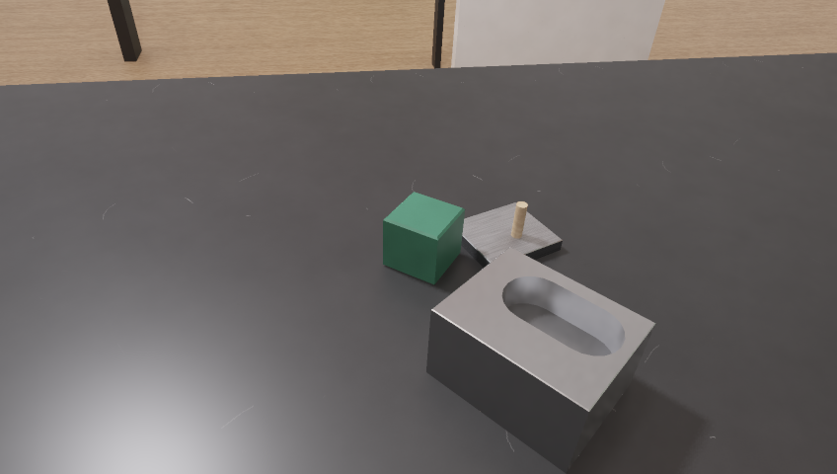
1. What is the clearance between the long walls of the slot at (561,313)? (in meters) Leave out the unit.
0.036
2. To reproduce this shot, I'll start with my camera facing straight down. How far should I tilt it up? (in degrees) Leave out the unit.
53
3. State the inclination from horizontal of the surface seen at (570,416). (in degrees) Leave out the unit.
90
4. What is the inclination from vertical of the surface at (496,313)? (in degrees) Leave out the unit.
90
